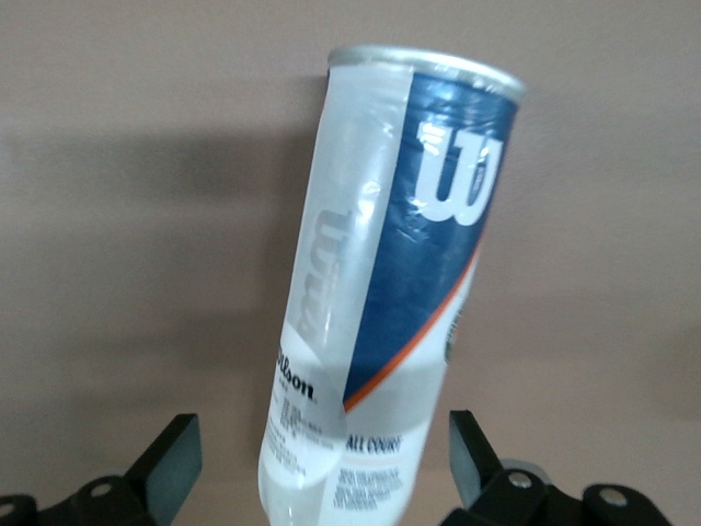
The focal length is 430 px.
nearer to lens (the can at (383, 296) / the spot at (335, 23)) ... The can at (383, 296).
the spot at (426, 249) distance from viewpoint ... 5.3in.
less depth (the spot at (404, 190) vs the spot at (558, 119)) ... The spot at (404, 190).
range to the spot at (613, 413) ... 9.6in.
